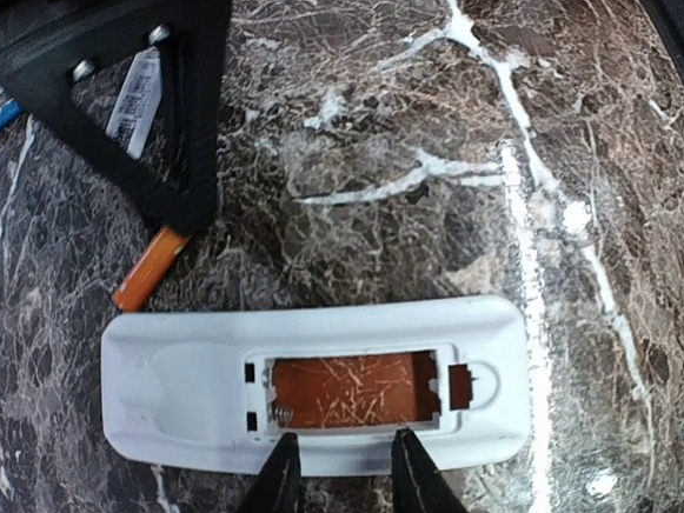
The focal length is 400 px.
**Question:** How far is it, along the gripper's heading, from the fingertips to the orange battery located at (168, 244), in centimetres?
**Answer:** Roughly 5.0 cm ahead of the tips.

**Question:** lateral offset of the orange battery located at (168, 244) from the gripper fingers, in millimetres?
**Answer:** From here, 59 mm to the left.

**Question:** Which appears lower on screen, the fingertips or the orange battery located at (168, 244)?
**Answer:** In the picture, the fingertips appear lower than the orange battery located at (168, 244).

